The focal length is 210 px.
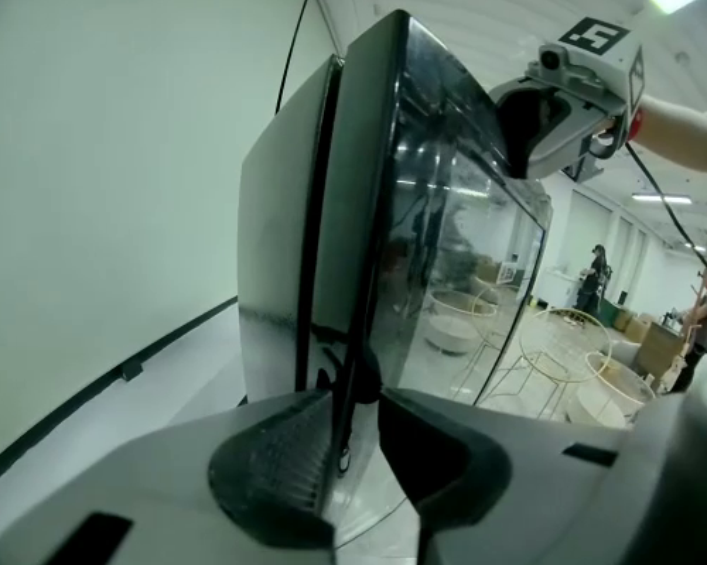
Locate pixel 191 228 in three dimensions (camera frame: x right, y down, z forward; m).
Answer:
(-0.603, -0.204, 0.675)

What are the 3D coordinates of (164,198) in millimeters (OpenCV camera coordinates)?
(-607, -272, 530)

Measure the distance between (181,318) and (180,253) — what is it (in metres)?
0.257

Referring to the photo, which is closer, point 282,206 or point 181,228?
point 282,206

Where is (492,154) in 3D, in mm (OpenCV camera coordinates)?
(92, -85, 114)

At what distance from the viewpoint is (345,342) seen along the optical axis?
97mm

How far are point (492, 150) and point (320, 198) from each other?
0.117 meters

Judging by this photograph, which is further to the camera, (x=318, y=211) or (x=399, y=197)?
(x=318, y=211)

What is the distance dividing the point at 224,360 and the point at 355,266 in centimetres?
89.6

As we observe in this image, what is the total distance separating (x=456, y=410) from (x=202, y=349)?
990 millimetres

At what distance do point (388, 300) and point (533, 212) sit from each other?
0.676 feet

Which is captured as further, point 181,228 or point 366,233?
point 181,228

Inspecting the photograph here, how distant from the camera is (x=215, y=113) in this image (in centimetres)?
60.3

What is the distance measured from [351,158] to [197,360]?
941mm

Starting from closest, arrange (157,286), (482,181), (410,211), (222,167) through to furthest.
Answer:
(410,211)
(482,181)
(157,286)
(222,167)

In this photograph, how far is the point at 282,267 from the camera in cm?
13.8

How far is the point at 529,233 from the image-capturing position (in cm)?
19.2

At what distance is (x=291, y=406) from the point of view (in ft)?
0.256

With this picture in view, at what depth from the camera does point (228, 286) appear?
0.972 m

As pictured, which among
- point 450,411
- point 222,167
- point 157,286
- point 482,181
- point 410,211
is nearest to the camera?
point 450,411

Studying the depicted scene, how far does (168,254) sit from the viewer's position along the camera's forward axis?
1.969 feet

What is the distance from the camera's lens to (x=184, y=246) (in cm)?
66.2

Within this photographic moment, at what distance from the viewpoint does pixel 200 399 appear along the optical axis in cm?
59.4
